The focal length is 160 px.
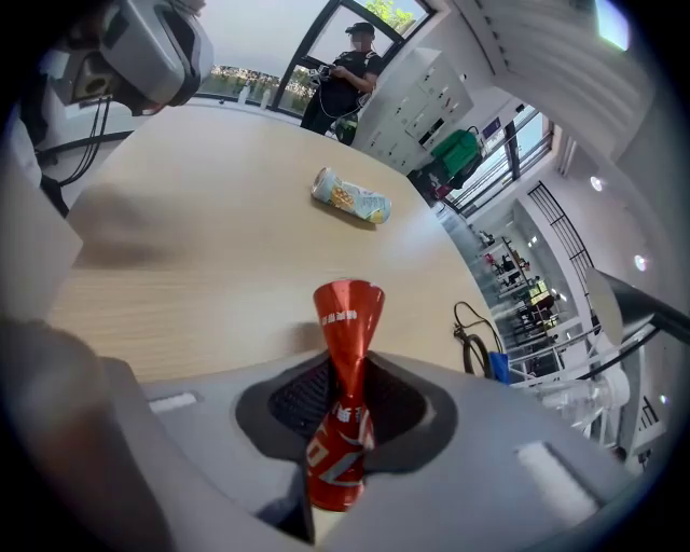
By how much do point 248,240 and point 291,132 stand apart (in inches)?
17.14

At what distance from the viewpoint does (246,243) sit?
161 mm

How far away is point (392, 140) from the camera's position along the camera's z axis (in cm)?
152.6

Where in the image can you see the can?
(345, 355)

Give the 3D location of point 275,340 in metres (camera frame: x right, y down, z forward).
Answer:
(-0.067, 0.062, 0.132)

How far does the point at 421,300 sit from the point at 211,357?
0.303 m

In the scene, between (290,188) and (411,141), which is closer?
(290,188)

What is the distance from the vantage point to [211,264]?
130 mm

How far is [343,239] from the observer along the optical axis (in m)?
0.249

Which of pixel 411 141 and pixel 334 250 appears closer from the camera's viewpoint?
pixel 334 250

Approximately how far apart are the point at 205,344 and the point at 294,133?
1.805 feet

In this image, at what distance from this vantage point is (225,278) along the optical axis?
13.2cm

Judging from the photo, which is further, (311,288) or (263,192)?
(263,192)

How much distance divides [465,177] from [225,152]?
3321 millimetres

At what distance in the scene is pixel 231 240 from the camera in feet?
0.499

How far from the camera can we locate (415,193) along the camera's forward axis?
0.697m

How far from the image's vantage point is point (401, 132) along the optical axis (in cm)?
144.0

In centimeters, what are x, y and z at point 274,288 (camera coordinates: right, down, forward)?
(-7.7, 1.8, 15.5)
